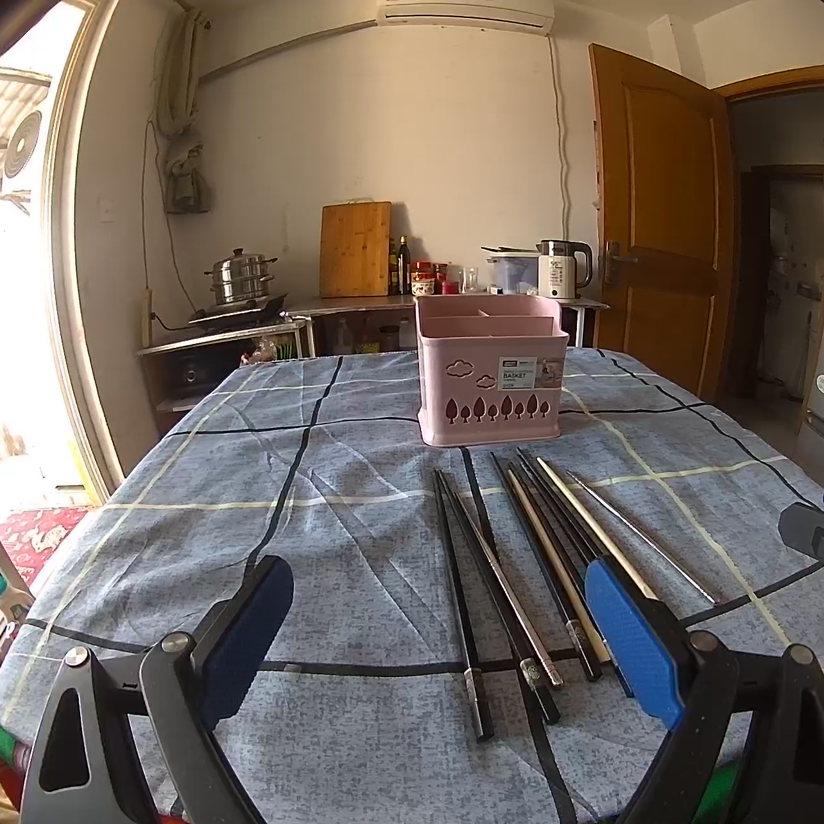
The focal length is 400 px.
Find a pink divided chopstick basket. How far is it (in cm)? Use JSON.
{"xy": [489, 354], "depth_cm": 36.3}
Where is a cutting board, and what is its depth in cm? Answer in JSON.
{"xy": [354, 230], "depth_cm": 150.4}
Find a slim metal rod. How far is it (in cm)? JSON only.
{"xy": [575, 479], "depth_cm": 33.2}
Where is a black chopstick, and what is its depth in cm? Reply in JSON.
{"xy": [475, 688], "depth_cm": 16.7}
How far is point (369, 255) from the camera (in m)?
1.55
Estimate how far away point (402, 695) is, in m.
0.16
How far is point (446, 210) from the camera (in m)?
1.54
